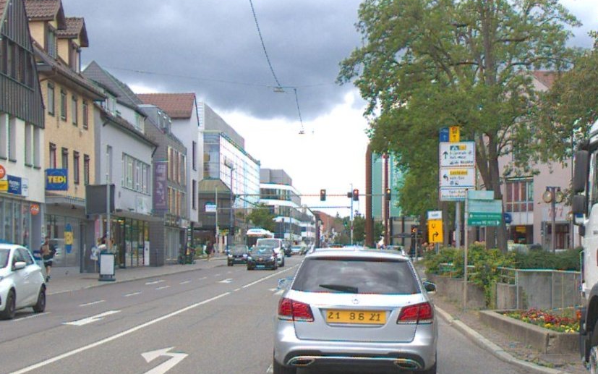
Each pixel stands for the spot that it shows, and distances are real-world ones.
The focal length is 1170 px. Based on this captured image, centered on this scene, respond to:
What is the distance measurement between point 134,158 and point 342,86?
2228 centimetres

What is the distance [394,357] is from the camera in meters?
11.8

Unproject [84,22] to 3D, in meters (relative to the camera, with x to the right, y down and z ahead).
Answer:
(-10.59, -7.79, 59.34)

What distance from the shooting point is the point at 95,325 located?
22.1 meters

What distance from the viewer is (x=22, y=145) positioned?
48.1m

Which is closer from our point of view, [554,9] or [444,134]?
[444,134]

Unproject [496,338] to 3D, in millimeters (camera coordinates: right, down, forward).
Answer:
(3230, 2365, 18891)

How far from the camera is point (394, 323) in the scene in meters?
11.8

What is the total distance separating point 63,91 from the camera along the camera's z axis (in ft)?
183

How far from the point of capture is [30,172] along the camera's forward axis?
49.2m

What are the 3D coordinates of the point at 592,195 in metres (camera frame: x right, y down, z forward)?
(3.00, 0.08, 11.78)

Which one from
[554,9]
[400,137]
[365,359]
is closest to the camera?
[365,359]

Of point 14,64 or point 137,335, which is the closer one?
point 137,335

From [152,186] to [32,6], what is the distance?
86.3 ft

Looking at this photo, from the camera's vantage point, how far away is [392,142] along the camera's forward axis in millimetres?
58317

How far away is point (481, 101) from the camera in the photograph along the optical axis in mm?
55398

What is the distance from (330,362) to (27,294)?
51.0ft

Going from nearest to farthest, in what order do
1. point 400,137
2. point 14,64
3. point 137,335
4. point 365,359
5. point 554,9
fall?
point 365,359 < point 137,335 < point 14,64 < point 400,137 < point 554,9

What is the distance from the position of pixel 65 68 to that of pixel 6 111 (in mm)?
11913

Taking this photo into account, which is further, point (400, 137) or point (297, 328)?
point (400, 137)

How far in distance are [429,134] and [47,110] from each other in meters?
17.0

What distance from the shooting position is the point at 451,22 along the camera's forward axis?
61.4 metres

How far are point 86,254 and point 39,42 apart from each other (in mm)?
12043
